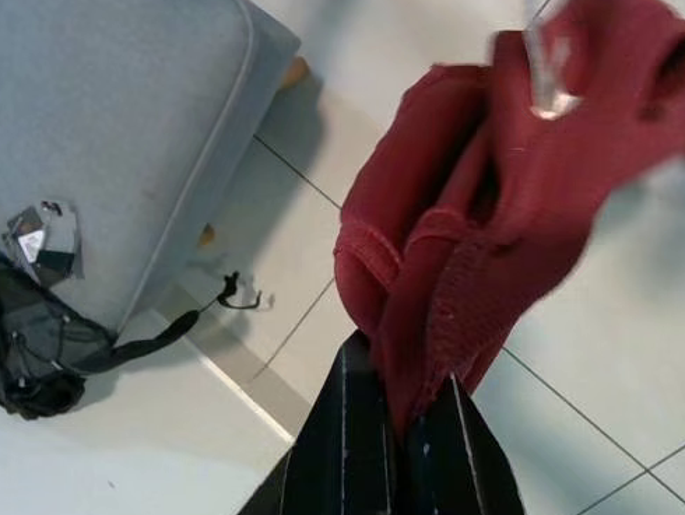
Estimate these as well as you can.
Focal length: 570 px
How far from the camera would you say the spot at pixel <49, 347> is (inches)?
~28.1 inches.

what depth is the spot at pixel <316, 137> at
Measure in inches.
~37.2 inches.

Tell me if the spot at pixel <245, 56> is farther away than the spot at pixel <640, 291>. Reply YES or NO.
NO.

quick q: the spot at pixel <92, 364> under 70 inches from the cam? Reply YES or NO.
YES.

